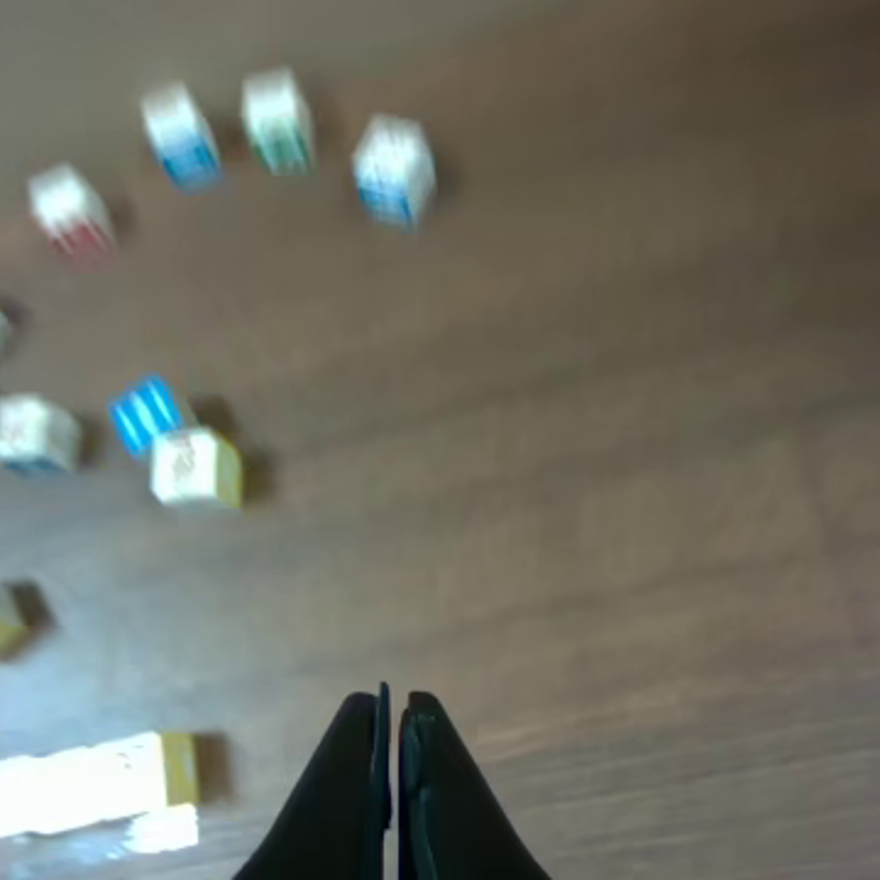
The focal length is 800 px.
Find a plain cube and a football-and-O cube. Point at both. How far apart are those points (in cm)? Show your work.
Plain cube: pixel (277, 113), depth ≈ 44.7 cm
Football-and-O cube: pixel (33, 429), depth ≈ 40.9 cm
Offset in the image plane ≈ 21.6 cm
Depth offset = 44.7 - 40.9 = 3.8 cm
Straight-line distance = √(offset in the image plane² + depth offset²) = √(21.6² + 3.8²) = 21.9 cm
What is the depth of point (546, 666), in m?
0.328
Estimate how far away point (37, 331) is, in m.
0.472
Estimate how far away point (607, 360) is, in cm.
37.2
